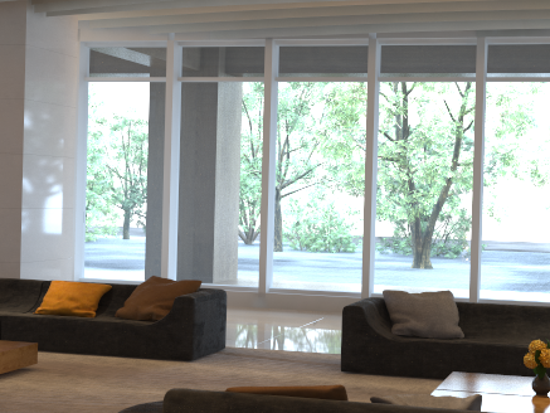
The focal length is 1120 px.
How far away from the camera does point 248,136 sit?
48.8 ft

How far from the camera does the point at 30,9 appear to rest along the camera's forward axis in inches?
509

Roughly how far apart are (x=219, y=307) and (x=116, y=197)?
17.9 ft

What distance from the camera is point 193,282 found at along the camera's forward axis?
34.3 feet

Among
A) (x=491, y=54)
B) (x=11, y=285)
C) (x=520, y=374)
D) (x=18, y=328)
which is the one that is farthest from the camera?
(x=491, y=54)

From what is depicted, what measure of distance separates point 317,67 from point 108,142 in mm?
3127

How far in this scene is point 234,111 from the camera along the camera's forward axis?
14921 mm

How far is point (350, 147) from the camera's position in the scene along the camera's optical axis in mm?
14455

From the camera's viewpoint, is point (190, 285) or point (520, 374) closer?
point (520, 374)

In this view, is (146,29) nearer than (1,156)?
No

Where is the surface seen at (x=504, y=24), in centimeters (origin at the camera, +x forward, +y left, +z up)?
(1300, -269, 213)

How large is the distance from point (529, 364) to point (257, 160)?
7.94m

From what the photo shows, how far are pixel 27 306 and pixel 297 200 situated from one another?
188 inches

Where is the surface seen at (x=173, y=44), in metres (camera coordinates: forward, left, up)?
(14.94, 1.35, 2.16)

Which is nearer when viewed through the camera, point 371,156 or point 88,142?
point 371,156

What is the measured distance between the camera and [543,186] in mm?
13726

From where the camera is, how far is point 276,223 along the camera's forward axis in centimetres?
1476

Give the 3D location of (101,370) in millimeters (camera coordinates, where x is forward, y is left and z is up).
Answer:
(9224, 1424, -1349)

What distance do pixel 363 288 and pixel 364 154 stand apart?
1739mm

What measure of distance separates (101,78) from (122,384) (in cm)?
760

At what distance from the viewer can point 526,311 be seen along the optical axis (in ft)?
31.5

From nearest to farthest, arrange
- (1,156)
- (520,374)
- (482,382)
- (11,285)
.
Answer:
(482,382), (520,374), (11,285), (1,156)

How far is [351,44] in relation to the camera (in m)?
14.4
